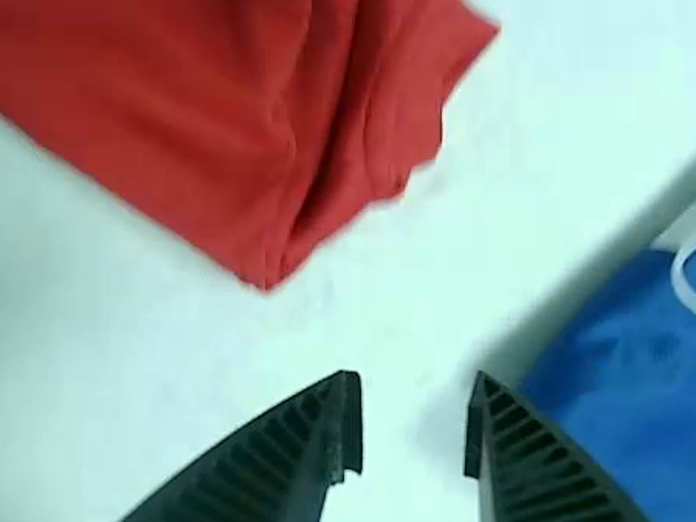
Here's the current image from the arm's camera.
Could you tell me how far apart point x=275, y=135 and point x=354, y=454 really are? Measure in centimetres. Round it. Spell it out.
Twelve centimetres

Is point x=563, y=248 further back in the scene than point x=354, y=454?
Yes

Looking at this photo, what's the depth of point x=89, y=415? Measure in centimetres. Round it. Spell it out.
Twenty-four centimetres

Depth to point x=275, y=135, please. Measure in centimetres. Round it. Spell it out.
Twenty-two centimetres

